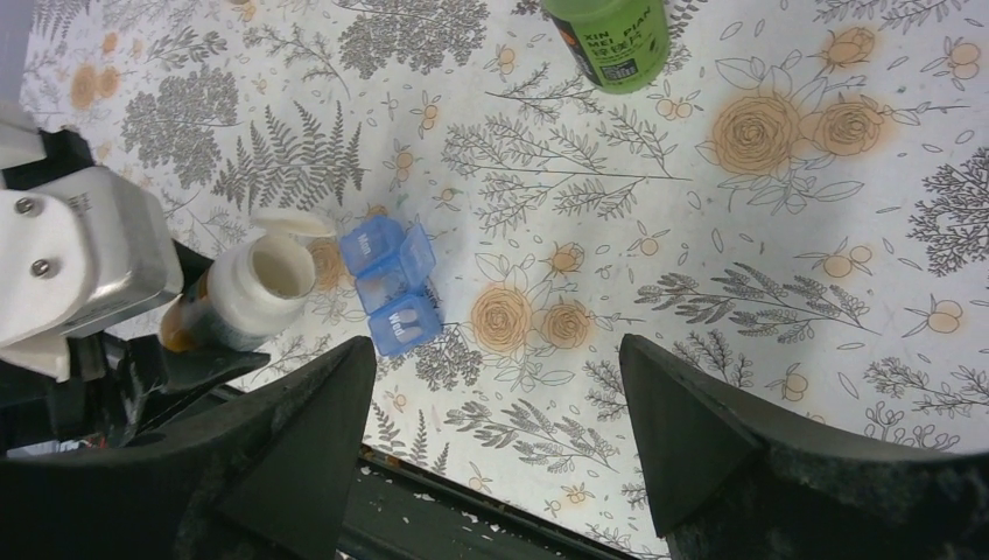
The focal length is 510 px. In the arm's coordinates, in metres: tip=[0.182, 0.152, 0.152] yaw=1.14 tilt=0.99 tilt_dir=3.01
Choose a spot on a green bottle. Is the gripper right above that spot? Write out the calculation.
Green bottle: pixel (612, 29)
Spot straight below the gripper: (607, 330)
Error right in the picture ≈ 0.020 m
Error up in the picture ≈ 0.133 m
Picture right, in the arm's axes = (cos(yaw), sin(yaw)) = (cos(1.14), sin(1.14)) = (0.418, 0.909)
Picture up, in the arm's axes = (-sin(yaw), cos(yaw)) = (-0.909, 0.418)
Move = error right × picture right + error up × picture up = 0.020 × (0.418, 0.909) + 0.133 × (-0.909, 0.418) = (-0.113, 0.074) m
Target = tip + move = (0.182, 0.152) + (-0.113, 0.074) = (0.069, 0.226) m
Length of the move = √((-0.113)² + 0.074²) = 0.135 m
Lined up (within 0.02 m)? 0.135 ≥ 0.02, so no
